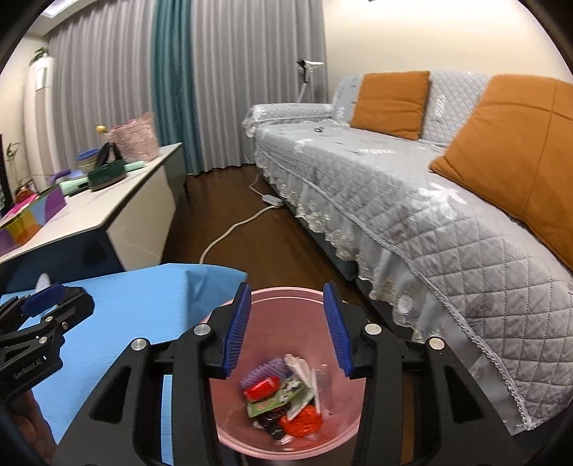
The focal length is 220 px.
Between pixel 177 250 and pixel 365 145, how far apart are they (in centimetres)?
86.5

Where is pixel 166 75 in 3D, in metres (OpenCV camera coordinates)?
(-1.075, -1.434, 1.358)

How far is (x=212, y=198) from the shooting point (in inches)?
55.87

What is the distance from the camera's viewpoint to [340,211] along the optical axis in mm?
558

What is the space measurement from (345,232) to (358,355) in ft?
1.673

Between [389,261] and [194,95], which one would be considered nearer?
[389,261]

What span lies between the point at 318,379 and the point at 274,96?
221.6 centimetres

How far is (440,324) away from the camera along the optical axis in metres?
0.281

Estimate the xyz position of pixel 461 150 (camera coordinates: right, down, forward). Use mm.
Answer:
(332, -162, 296)

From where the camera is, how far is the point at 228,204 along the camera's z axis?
1303 millimetres

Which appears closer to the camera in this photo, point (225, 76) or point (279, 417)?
point (279, 417)

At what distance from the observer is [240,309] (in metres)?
0.095

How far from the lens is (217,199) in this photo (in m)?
1.389

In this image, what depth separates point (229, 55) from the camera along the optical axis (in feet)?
4.845

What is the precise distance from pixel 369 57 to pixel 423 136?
0.903m

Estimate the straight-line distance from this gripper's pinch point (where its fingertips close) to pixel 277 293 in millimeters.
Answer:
207

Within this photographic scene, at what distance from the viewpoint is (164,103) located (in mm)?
1500

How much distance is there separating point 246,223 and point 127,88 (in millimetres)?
1840

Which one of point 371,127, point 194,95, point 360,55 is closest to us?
point 371,127

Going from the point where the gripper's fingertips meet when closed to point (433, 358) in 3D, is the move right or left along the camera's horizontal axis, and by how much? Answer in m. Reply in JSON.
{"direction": "right", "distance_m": 0.052}

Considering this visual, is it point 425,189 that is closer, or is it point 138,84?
point 425,189

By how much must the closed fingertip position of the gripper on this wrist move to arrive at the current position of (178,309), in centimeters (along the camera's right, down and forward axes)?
(-14.3, 6.1, 12.5)

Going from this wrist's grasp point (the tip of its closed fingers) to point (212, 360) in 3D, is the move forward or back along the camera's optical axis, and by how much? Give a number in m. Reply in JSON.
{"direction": "back", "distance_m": 0.066}

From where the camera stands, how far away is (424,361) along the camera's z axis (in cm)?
6.1

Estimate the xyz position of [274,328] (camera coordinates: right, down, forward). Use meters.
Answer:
(-0.021, 0.158, 0.352)

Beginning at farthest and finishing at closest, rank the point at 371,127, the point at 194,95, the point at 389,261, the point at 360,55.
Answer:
the point at 194,95 → the point at 360,55 → the point at 371,127 → the point at 389,261

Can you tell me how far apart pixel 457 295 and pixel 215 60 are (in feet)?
7.497
